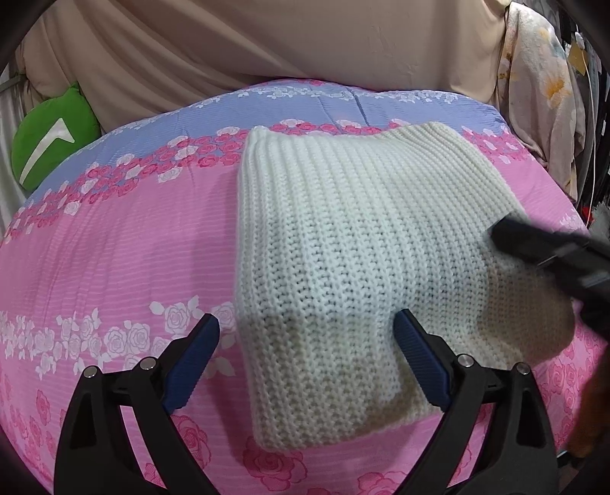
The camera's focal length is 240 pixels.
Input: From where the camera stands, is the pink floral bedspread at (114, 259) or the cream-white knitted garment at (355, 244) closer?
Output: cream-white knitted garment
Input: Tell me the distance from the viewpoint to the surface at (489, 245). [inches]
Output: 4.4
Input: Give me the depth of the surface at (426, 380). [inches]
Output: 2.8
